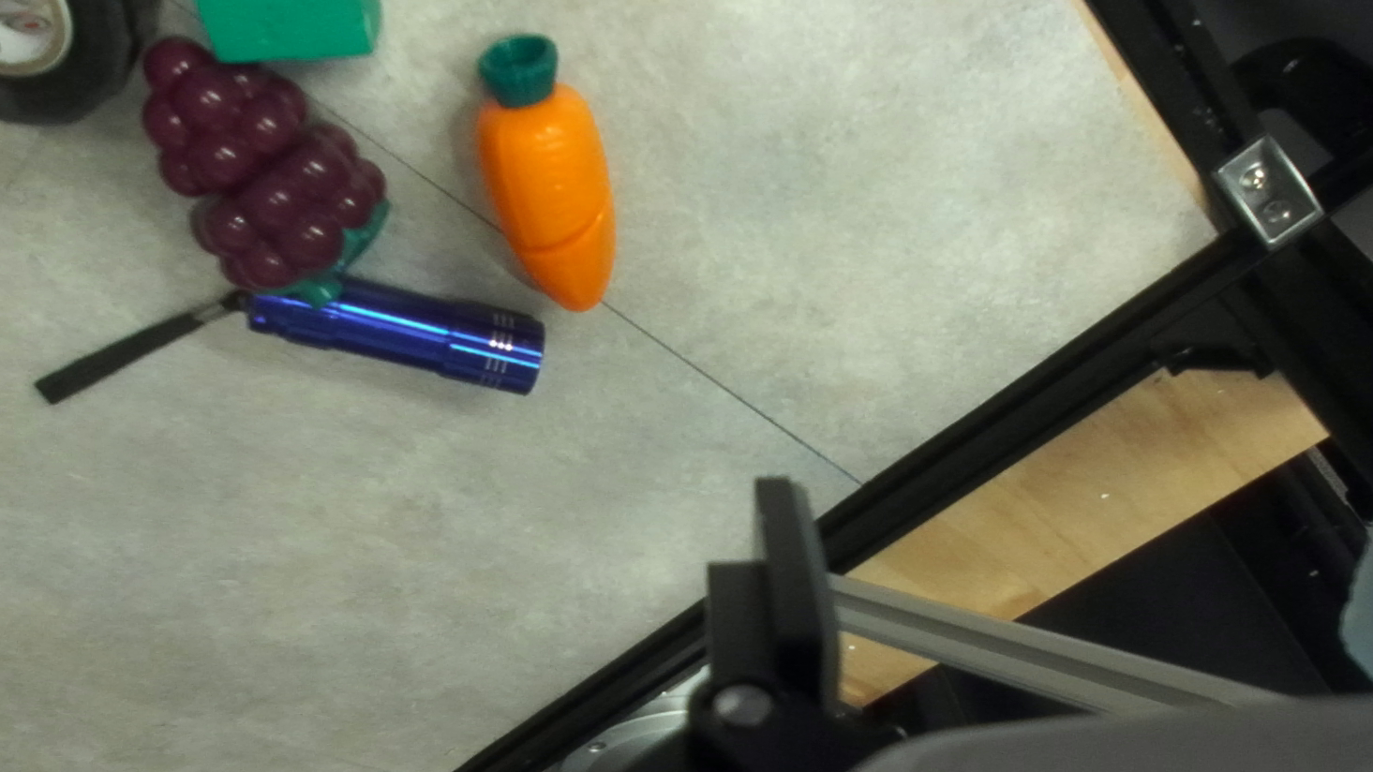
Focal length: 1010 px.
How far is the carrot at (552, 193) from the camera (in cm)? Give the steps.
Real span ≈ 7.8 cm
Opposite edges: (508, 39), (585, 309)
Apparent span = √((585 - 508)² + (309 - 39)²) = 281 px
Distance = focal length · real span / apparent span = 1010 · 7.8 / 281 = 28.0 cm
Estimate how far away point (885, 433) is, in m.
0.404
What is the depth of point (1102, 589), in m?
0.611
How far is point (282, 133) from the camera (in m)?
0.253
